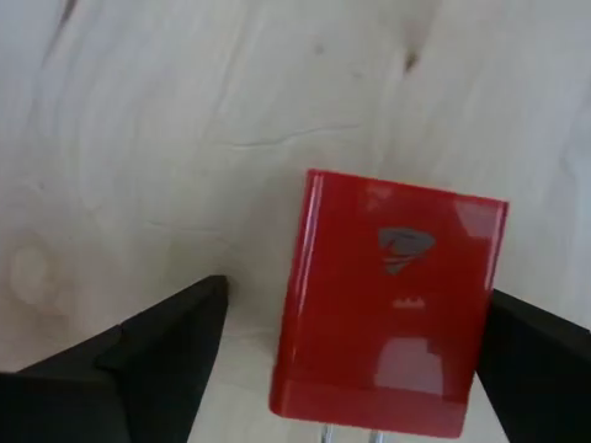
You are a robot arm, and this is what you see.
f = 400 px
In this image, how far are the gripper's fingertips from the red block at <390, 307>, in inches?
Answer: Distance from the claw tips to the red block at <390, 307> is estimated at 1.0in.
